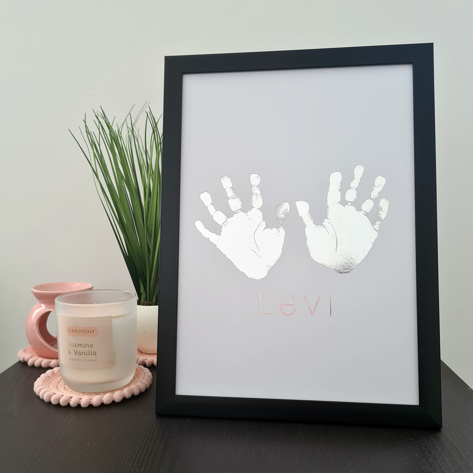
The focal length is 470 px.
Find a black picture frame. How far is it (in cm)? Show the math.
Position in the image: (423, 242)
Edge pixels: (306, 52), (309, 421)
Apparent span = sqrt((309 - 306)**2 + (421 - 52)**2) = 369 px
Physical span ~ 31.6 cm
Distance = focal length * physical span / apparent span = 470 * 31.6 / 369 = 40.2 cm
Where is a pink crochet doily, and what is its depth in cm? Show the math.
Position in the image: (75, 398)
Edge pixels: (35, 391), (148, 387)
Apparent span = sqrt((148 - 35)**2 + (391 - 387)**2) = 113 px
Physical span ~ 10.7 cm
Distance = focal length * physical span / apparent span = 470 * 10.7 / 113 = 44.5 cm
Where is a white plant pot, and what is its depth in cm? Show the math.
Position in the image: (147, 328)
Edge pixels: (146, 305), (148, 353)
Apparent span = sqrt((148 - 146)**2 + (353 - 305)**2) = 48 px
Physical span ~ 5.3 cm
Distance = focal length * physical span / apparent span = 470 * 5.3 / 48 = 51.9 cm
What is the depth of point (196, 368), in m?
0.411
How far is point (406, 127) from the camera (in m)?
0.412
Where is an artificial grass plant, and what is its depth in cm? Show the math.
Position in the image: (130, 192)
Edge pixels: (100, 108), (150, 304)
Apparent span = sqrt((150 - 100)**2 + (304 - 108)**2) = 202 px
Physical span ~ 22.9 cm
Distance = focal length * physical span / apparent span = 470 * 22.9 / 202 = 53.3 cm
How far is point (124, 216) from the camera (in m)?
0.525
